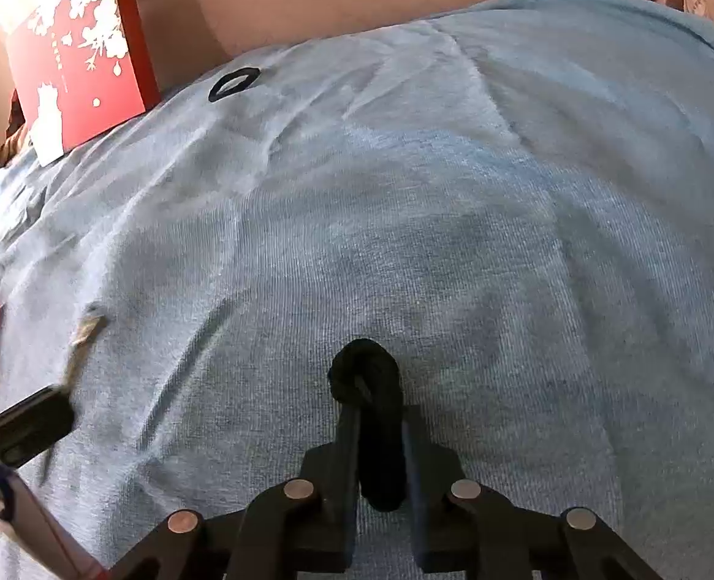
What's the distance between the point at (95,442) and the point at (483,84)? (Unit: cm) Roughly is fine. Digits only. 30
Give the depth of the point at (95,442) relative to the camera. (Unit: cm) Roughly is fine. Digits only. 14
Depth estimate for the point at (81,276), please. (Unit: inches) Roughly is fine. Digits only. 8
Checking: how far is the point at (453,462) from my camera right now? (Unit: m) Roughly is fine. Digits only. 0.09
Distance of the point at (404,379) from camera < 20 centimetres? yes
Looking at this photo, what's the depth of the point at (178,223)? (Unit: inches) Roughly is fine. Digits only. 8
